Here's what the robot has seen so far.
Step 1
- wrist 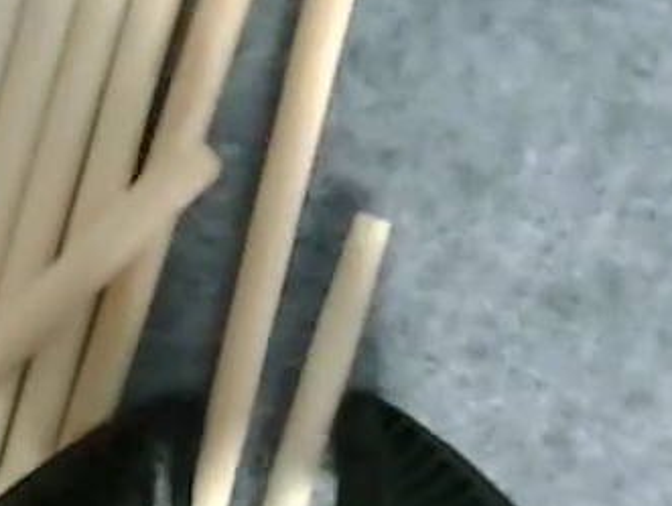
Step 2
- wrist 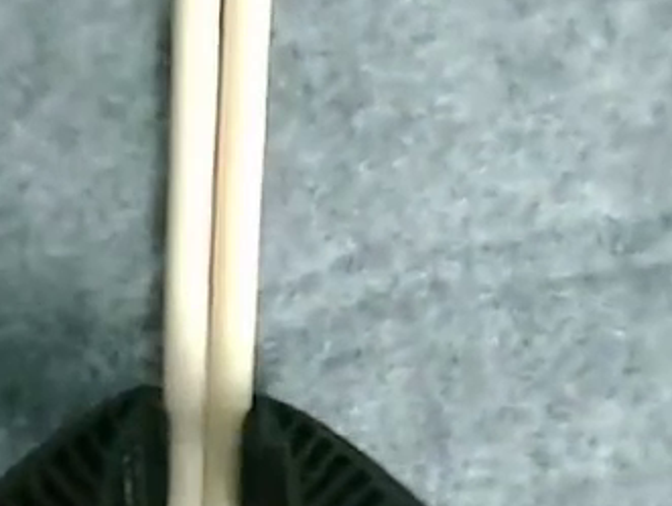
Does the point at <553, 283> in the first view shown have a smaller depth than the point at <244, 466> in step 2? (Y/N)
N
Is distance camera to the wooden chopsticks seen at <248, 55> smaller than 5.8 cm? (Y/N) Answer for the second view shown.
N
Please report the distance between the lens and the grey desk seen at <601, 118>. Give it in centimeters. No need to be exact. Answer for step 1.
approximately 12 cm
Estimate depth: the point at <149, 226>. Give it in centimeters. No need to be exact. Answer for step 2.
approximately 11 cm
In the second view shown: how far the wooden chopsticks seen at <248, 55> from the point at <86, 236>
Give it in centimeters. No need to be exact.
approximately 3 cm
